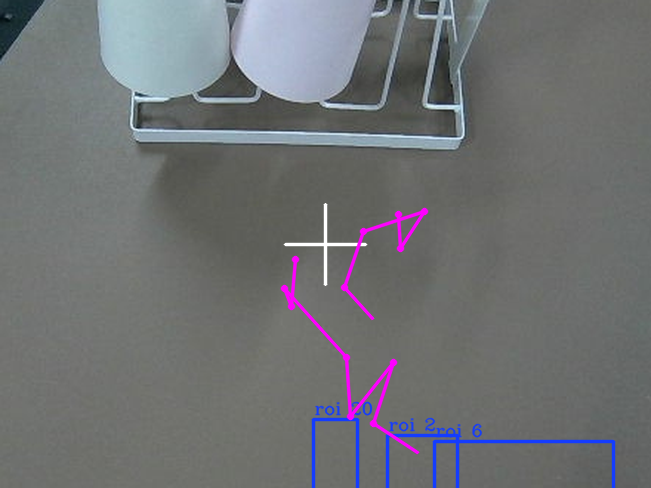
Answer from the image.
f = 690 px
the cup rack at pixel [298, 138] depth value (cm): 47.7
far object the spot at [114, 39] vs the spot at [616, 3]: spot at [616, 3]
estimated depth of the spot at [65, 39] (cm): 49.3
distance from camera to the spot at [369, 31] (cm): 52.1
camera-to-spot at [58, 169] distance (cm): 45.6
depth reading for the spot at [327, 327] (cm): 43.3
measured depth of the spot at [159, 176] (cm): 46.2
